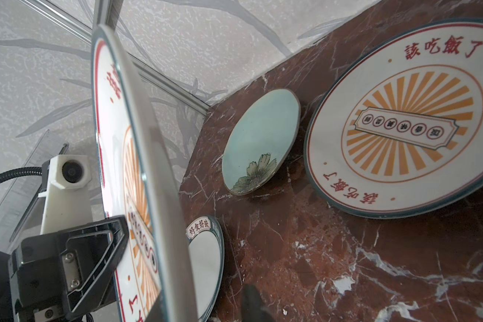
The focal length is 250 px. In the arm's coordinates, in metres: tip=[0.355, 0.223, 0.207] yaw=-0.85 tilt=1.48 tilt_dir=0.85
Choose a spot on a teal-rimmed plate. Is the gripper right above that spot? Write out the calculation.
Teal-rimmed plate: pixel (205, 262)
Where the gripper would land: below the image
Error right in the image ≈ -0.264 m
Error up in the image ≈ 0.215 m
Image right, in the arm's axes = (cos(yaw), sin(yaw)) = (cos(-0.85), sin(-0.85)) = (0.660, -0.751)
Image up, in the arm's axes = (-sin(yaw), cos(yaw)) = (0.751, 0.660)
Move = error right × image right + error up × image up = -0.264 × (0.660, -0.751) + 0.215 × (0.751, 0.660) = (-0.013, 0.340) m
Goal = tip + move = (0.355, 0.223) + (-0.013, 0.340) = (0.342, 0.563) m
Length of the move = √((-0.013)² + 0.340²) = 0.340 m
Lined up (within 0.02 m)? 0.340 ≥ 0.02, so no
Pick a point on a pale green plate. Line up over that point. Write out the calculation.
Pale green plate: pixel (261, 141)
Where the gripper would land: below the image
Error right in the image ≈ -0.069 m
Error up in the image ≈ 0.339 m
Image right, in the arm's axes = (cos(yaw), sin(yaw)) = (cos(-0.85), sin(-0.85)) = (0.660, -0.751)
Image up, in the arm's axes = (-sin(yaw), cos(yaw)) = (0.751, 0.660)
Move = error right × image right + error up × image up = -0.069 × (0.660, -0.751) + 0.339 × (0.751, 0.660) = (0.209, 0.276) m
Goal = tip + move = (0.355, 0.223) + (0.209, 0.276) = (0.564, 0.499) m
Length of the move = √(0.209² + 0.276²) = 0.346 m
Lined up already (within 0.02 m)? 0.346 ≥ 0.02, so no
